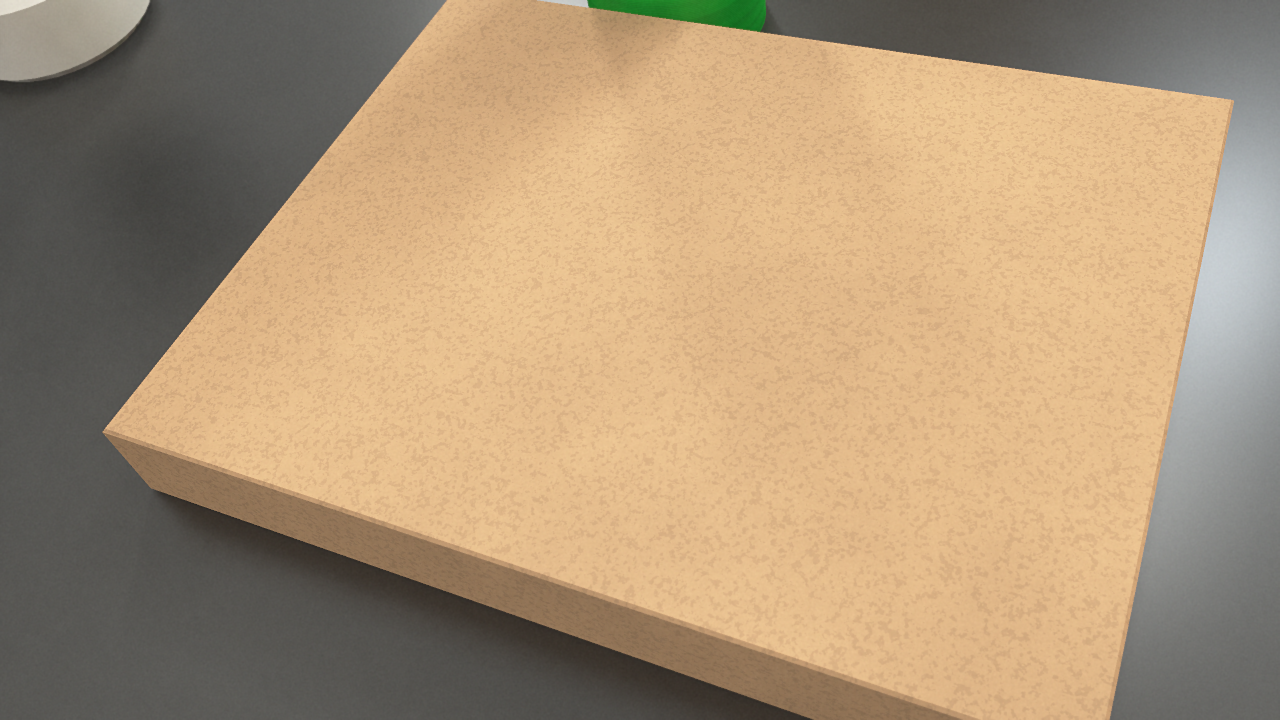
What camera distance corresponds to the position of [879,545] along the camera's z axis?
0.246 m

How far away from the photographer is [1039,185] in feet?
0.990

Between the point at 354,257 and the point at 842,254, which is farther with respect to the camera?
the point at 354,257

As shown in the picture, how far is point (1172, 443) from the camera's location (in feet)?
0.927

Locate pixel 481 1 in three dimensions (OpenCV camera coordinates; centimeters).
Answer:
(-5.1, -11.6, 38.6)

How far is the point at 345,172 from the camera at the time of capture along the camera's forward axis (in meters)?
0.343

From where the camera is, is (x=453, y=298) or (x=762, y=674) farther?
(x=453, y=298)

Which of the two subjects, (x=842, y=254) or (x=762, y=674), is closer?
(x=762, y=674)

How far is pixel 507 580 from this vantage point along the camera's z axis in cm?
26.2

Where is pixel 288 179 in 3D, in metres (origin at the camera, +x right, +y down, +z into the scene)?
(-0.115, -0.059, 0.388)

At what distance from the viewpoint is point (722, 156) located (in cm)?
32.5

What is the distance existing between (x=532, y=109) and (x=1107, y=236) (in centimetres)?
16.3

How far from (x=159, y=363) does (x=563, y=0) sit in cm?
20.2

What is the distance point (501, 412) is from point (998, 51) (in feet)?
0.680

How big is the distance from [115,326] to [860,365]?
224 millimetres

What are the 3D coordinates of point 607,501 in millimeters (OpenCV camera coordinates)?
(-7, 31, 262)

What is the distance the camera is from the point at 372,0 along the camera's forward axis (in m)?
0.445

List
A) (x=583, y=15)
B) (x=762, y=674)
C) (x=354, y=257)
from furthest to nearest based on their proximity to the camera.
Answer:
(x=583, y=15) > (x=354, y=257) > (x=762, y=674)

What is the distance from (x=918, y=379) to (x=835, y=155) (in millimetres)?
77

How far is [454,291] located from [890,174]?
118 millimetres

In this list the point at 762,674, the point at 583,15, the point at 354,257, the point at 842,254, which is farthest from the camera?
the point at 583,15

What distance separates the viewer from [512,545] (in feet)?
0.848

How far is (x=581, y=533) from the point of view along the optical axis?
0.846ft
